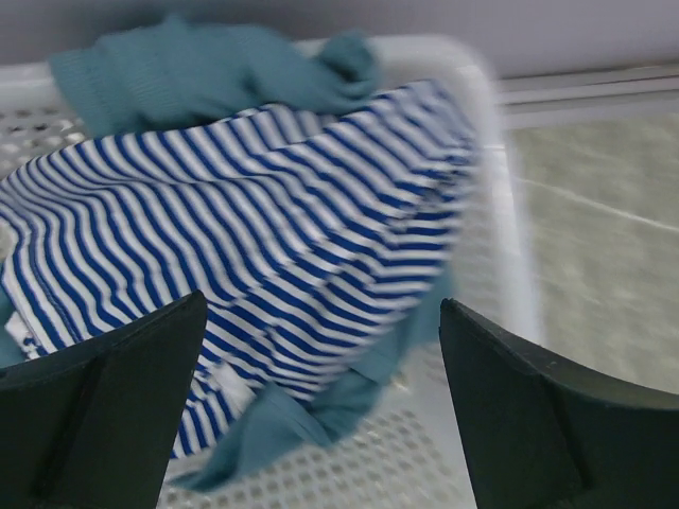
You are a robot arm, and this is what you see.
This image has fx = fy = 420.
### Is the teal fabric at (274,424) on the gripper's right or left side?
left

### Closer to the jaws, the basket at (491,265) or is it the striped fabric at (312,225)?
the striped fabric

### fingers to the cloth at (173,74) how far
Roughly is fine. Say it as you would aloud.
five inches

